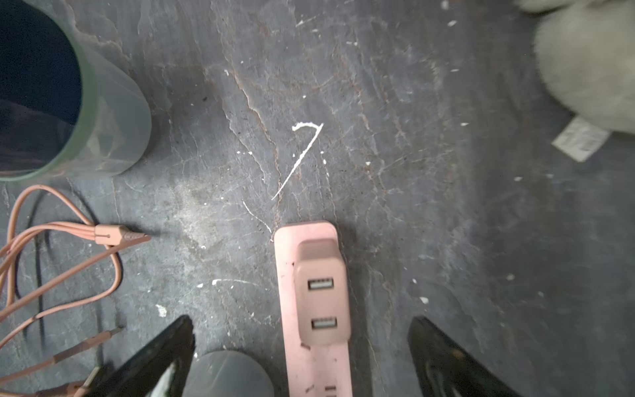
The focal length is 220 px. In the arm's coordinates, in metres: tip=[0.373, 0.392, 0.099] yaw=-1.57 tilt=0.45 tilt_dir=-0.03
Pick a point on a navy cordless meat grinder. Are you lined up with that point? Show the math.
Navy cordless meat grinder: pixel (41, 85)
Spot straight below the gripper: (306, 266)
Offset right in the image ≈ -0.126 m
Offset up in the image ≈ 0.099 m
Image right, in the arm's axes = (cos(yaw), sin(yaw)) = (cos(-1.57), sin(-1.57)) = (0.001, -1.000)
Image up, in the arm's axes = (-sin(yaw), cos(yaw)) = (1.000, 0.001)
Move = offset right × image right + offset up × image up = -0.126 × (0.001, -1.000) + 0.099 × (1.000, 0.001) = (0.099, 0.126) m
Target = tip + move = (0.373, 0.392) + (0.099, 0.126) = (0.472, 0.518) m
Distance to move = √(0.099² + 0.126²) = 0.160 m
Lined up (within 0.02 m)? 0.160 ≥ 0.02, so no
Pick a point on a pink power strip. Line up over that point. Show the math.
Pink power strip: pixel (316, 371)
Spot straight below the gripper: (306, 266)
Offset right in the image ≈ 0.008 m
Offset up in the image ≈ -0.060 m
Image right, in the arm's axes = (cos(yaw), sin(yaw)) = (cos(-1.57), sin(-1.57)) = (0.001, -1.000)
Image up, in the arm's axes = (-sin(yaw), cos(yaw)) = (1.000, 0.001)
Move = offset right × image right + offset up × image up = 0.008 × (0.001, -1.000) + (-0.060) × (1.000, 0.001) = (-0.060, -0.008) m
Target = tip + move = (0.373, 0.392) + (-0.060, -0.008) = (0.313, 0.384) m
Distance to move = √((-0.060)² + (-0.008)²) = 0.061 m
Lined up before the move (within 0.02 m)? 0.061 ≥ 0.02, so no
